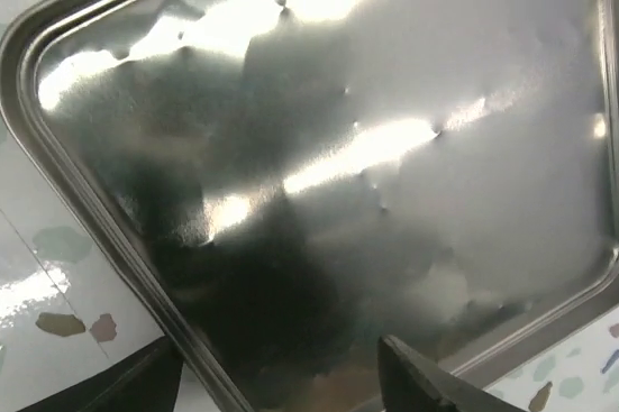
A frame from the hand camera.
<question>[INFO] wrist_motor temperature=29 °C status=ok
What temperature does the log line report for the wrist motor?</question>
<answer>The log reports a wrist motor temperature of 29 °C.</answer>
<question>Which way to the shiny square metal lid at (384, 168) from the tool tip, left or right?</question>
<answer>right</answer>
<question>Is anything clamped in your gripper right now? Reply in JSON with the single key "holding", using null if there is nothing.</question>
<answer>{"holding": null}</answer>
<question>What forward distance along the gripper's pointing direction separates the fingertips from the shiny square metal lid at (384, 168), in mm? Number only.</question>
<answer>46</answer>
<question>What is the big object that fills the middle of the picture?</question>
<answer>It is a shiny, dented metal tray or pan with a raised rim.</answer>
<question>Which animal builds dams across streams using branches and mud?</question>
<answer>The beaver</answer>
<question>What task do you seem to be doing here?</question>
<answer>Reaching to handle a metal tray</answer>
